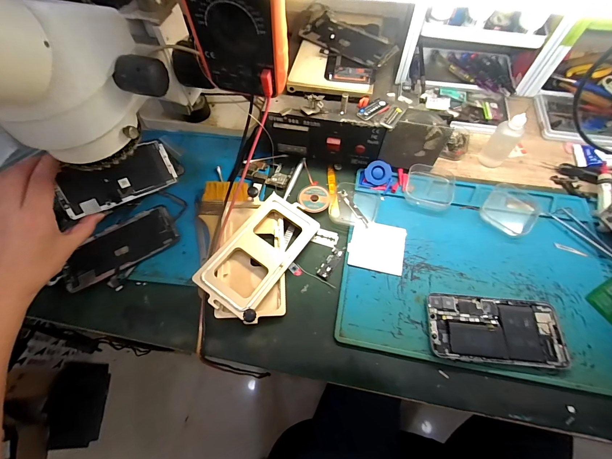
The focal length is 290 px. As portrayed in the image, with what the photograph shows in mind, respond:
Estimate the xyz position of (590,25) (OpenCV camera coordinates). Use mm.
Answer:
(393, -283, 399)

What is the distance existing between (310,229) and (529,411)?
0.296 meters

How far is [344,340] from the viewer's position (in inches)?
12.69

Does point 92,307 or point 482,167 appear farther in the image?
point 482,167

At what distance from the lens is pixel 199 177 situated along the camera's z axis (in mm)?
434

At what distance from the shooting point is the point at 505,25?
43.8cm

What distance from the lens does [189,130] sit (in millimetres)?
478

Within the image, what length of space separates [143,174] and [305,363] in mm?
327

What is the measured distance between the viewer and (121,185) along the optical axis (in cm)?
38.2

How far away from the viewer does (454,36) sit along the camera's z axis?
0.460 m

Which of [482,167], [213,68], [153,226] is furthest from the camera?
[482,167]

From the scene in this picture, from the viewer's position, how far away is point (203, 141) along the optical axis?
0.465 m

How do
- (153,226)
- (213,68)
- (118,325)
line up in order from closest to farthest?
(213,68)
(118,325)
(153,226)

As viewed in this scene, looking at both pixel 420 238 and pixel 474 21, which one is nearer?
pixel 420 238

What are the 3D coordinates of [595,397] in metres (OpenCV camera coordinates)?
(0.289, 0.168, 0.289)

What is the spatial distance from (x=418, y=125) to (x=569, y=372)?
313 millimetres

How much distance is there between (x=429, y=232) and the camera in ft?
1.245

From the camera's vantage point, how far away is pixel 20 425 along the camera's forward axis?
853 mm

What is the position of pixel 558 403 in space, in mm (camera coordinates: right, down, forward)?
(251, 174, 288)

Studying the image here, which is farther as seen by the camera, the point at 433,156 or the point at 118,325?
the point at 433,156

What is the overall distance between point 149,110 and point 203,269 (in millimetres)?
313

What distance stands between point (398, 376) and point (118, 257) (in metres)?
0.363

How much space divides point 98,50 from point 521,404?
19.70 inches
